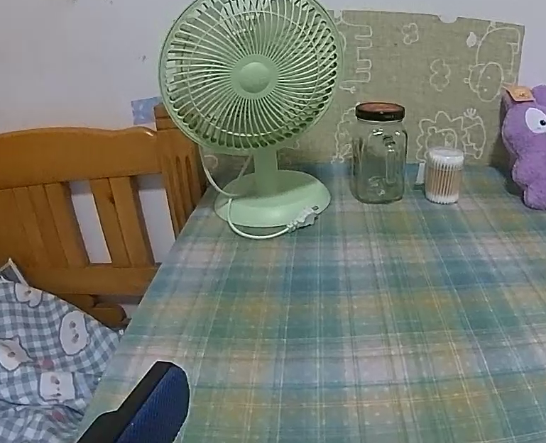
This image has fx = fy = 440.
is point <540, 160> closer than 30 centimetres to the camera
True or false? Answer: false
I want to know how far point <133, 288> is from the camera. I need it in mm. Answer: ~894 millimetres
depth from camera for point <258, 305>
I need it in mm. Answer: ~442 millimetres
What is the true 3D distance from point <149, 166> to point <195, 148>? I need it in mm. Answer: ~96 millimetres
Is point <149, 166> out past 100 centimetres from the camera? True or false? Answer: false
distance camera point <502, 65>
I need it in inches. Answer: ~25.0 inches
